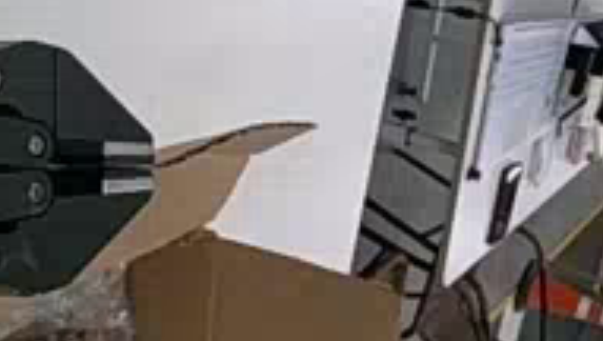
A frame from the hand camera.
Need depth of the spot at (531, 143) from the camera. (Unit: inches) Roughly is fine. 50
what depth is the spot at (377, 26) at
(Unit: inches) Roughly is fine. 20
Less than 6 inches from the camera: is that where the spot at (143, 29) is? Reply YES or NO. NO.
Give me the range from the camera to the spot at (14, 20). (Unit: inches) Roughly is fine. 12
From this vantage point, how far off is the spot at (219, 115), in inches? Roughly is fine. 16
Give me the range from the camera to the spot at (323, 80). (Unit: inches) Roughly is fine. 18
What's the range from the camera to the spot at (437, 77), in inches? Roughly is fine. 99
